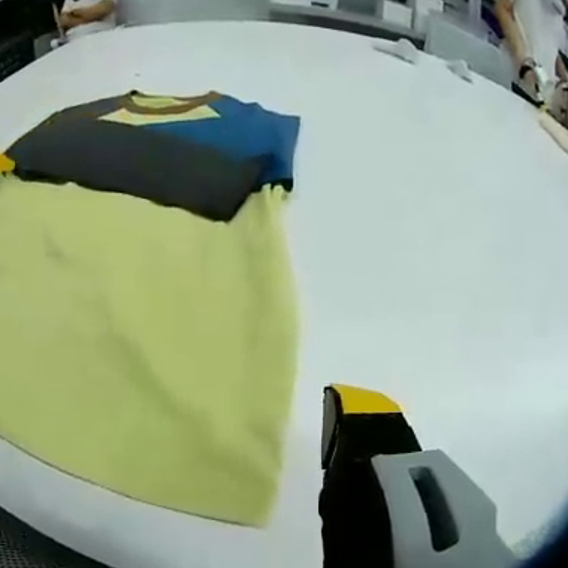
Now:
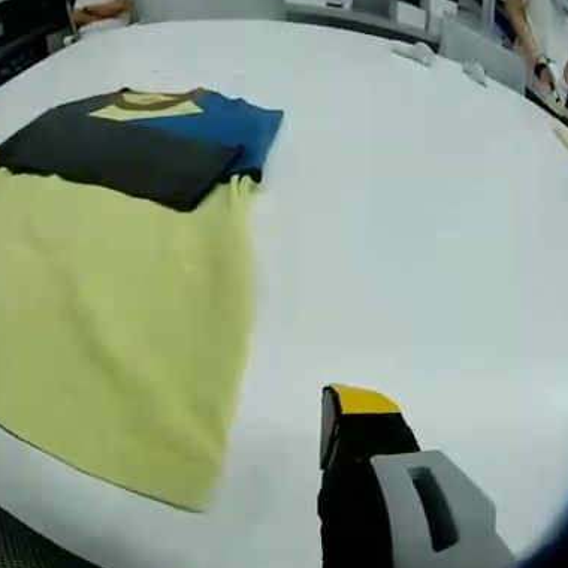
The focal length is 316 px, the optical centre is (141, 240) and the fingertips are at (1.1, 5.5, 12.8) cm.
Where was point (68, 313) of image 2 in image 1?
[93, 326]
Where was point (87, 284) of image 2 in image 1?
[115, 298]
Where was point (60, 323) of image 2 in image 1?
[85, 337]
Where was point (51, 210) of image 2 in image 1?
[72, 219]
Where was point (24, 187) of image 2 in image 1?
[41, 195]
